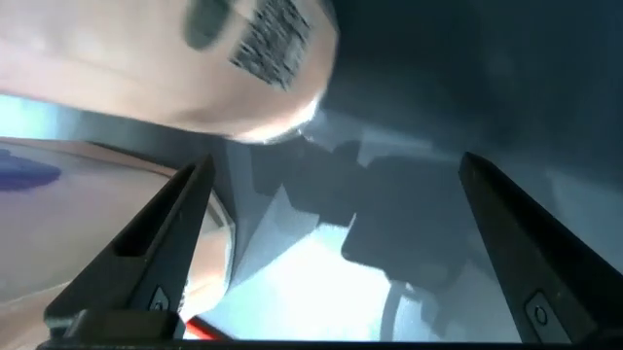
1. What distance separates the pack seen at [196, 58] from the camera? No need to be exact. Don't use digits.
eighty-one millimetres
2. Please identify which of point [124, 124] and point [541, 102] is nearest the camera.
point [541, 102]
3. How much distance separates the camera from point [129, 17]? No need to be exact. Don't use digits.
sixty-two millimetres
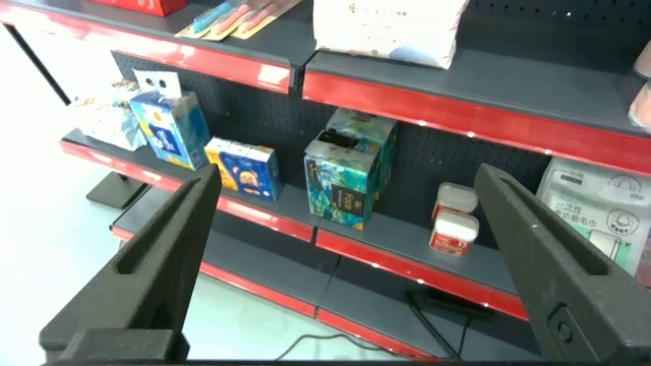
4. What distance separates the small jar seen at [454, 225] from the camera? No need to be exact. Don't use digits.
six hundred sixty-two millimetres
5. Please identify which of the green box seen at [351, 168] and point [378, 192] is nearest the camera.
the green box seen at [351, 168]
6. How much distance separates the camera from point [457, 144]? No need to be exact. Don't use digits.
seven hundred sixty-three millimetres
